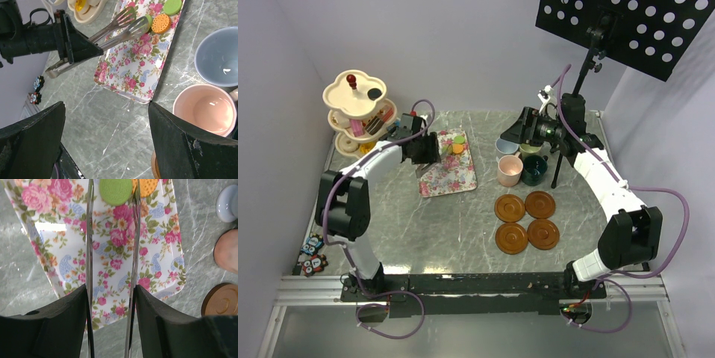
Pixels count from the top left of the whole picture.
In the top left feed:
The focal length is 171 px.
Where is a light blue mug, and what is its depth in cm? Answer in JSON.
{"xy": [224, 59], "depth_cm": 28.6}
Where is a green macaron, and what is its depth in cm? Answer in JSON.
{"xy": [172, 5], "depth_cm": 39.9}
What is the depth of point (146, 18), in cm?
43.1
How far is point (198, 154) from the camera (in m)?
0.061
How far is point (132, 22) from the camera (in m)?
0.445
